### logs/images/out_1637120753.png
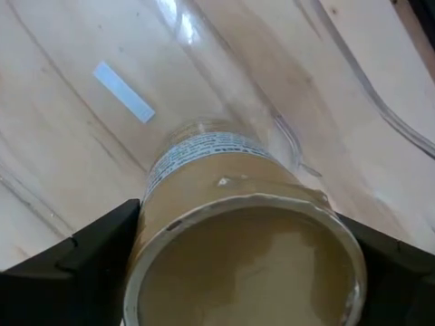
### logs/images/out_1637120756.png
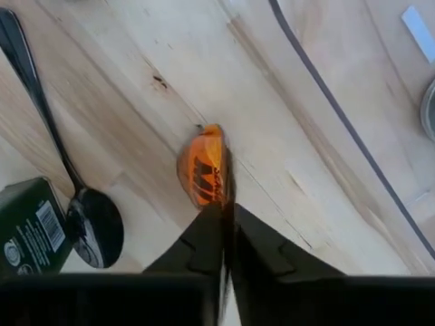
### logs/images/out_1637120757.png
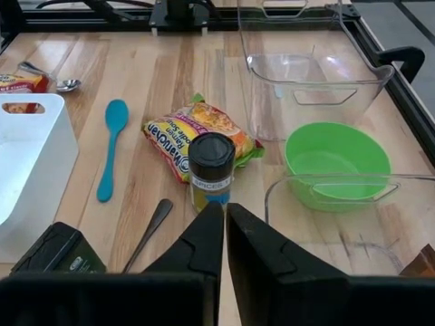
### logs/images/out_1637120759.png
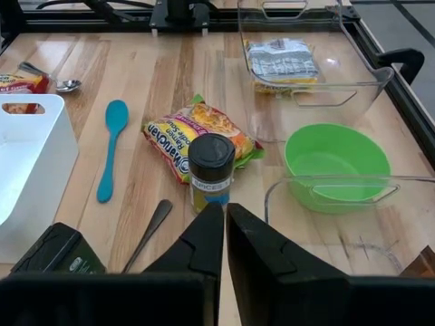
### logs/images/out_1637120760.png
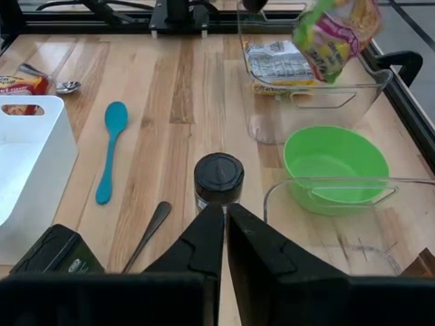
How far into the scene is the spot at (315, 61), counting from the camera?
Approximately 38.3 cm

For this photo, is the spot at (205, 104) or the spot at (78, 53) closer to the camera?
The spot at (205, 104)

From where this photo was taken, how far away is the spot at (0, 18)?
Approximately 57.3 cm

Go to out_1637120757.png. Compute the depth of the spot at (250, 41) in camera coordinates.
Approximately 62.2 cm

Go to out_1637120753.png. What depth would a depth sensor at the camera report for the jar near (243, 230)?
Approximately 7.4 cm

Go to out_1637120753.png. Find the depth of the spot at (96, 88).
Approximately 15.9 cm

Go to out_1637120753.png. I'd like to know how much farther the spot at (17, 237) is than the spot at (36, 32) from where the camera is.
Approximately 2.8 cm

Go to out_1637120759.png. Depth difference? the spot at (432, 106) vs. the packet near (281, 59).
Approximately 146.7 cm

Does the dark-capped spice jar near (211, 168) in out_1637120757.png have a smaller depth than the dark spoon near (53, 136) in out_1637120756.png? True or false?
False

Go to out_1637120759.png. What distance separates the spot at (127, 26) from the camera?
Approximately 63.0 cm

